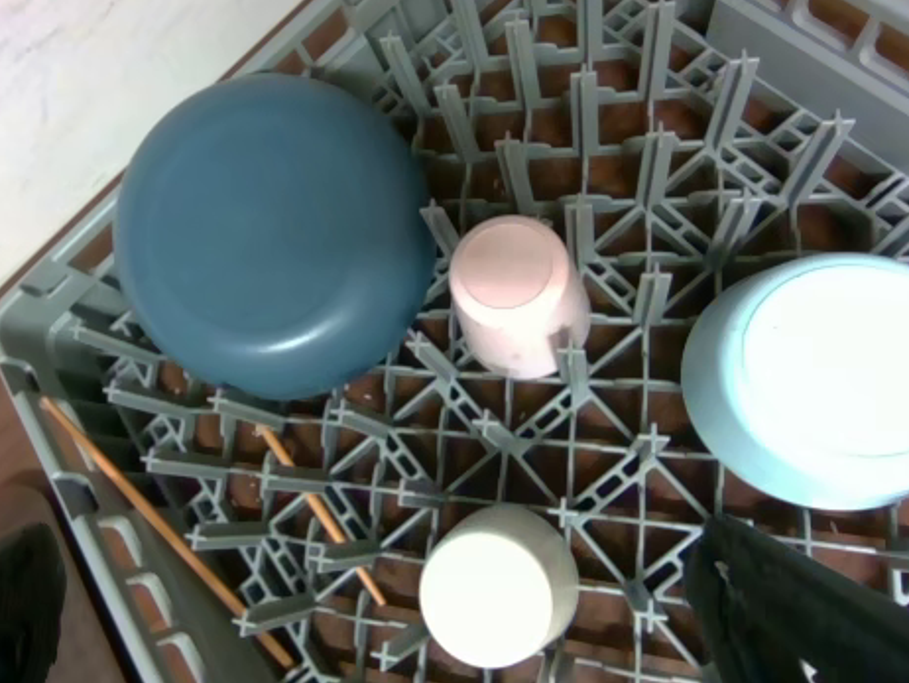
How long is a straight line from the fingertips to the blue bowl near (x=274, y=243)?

276 mm.

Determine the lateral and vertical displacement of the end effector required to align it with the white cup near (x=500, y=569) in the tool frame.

57 mm right / 131 mm down.

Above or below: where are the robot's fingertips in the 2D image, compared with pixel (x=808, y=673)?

Above.

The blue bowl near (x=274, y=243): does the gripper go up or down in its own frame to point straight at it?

Down.

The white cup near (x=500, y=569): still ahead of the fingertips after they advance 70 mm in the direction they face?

Yes.

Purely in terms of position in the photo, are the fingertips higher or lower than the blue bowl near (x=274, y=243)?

Lower.

